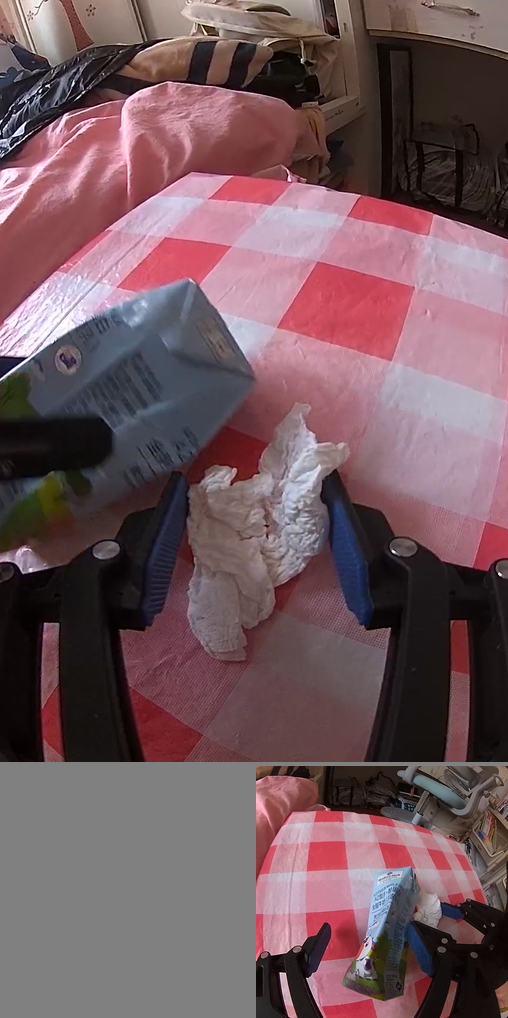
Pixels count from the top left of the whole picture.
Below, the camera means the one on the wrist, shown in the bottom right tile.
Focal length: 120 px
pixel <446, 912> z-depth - 16 cm
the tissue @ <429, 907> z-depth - 15 cm
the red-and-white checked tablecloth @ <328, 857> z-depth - 15 cm
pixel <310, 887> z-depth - 13 cm
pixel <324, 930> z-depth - 10 cm
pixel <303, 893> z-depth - 12 cm
